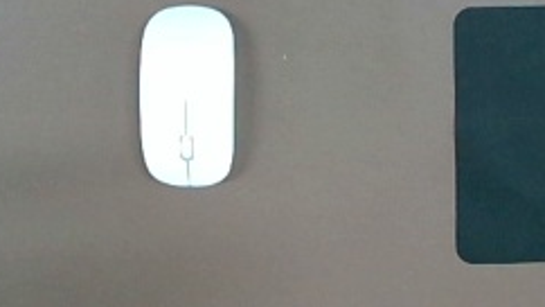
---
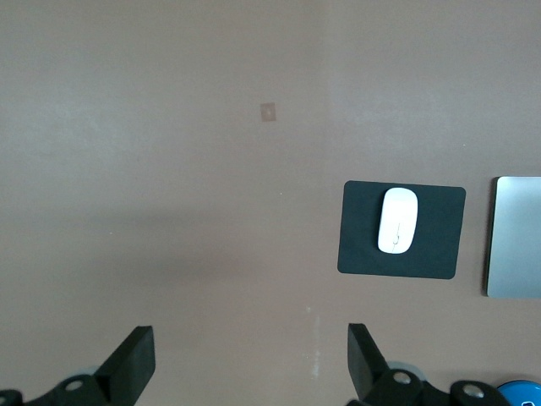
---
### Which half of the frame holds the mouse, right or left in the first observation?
left

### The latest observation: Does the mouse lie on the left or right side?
right

